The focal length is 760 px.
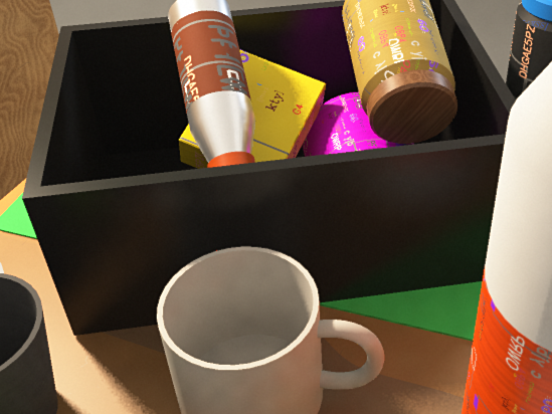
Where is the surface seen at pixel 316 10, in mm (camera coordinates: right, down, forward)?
(31, -151, 587)

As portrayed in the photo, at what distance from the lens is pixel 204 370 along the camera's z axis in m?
0.392

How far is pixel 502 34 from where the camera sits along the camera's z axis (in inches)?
99.16

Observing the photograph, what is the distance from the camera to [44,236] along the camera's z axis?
45.7 cm

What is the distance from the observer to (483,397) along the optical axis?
1.145 ft

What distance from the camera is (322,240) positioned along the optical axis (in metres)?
0.482

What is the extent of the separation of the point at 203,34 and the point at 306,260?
0.160 metres

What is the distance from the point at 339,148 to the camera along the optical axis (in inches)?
20.48

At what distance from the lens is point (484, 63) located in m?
0.512

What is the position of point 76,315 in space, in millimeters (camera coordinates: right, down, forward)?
(-127, 69, 503)

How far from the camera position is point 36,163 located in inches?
18.12

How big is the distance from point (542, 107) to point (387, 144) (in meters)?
0.258

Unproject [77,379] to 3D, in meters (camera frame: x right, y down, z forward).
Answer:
(-0.124, 0.108, 0.492)

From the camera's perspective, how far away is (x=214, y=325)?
0.485 m

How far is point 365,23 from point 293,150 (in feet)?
0.325
